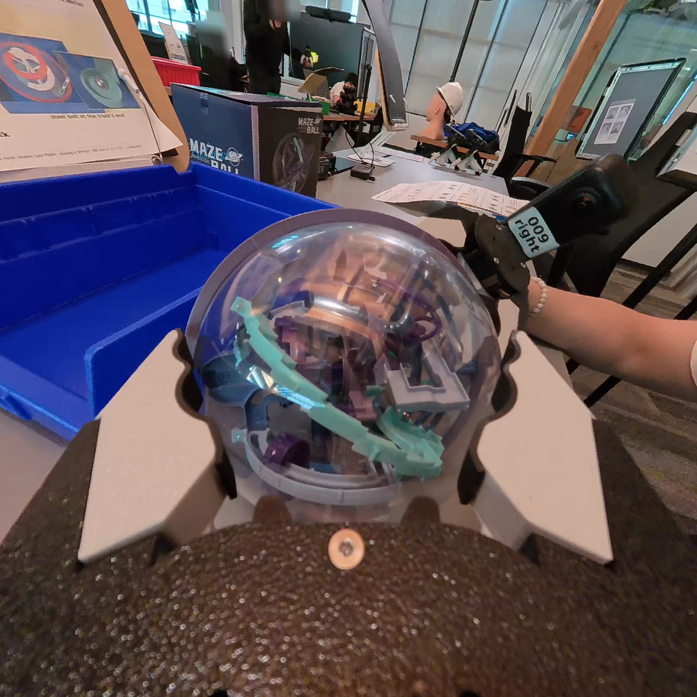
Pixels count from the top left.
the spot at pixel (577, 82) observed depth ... 109.5 inches
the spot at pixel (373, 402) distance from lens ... 4.5 inches
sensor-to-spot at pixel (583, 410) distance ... 3.3 inches
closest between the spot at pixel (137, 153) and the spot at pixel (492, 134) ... the spot at pixel (137, 153)
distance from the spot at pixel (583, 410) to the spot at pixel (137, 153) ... 17.2 inches
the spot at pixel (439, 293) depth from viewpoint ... 5.1 inches
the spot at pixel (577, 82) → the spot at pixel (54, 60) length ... 164.2 inches
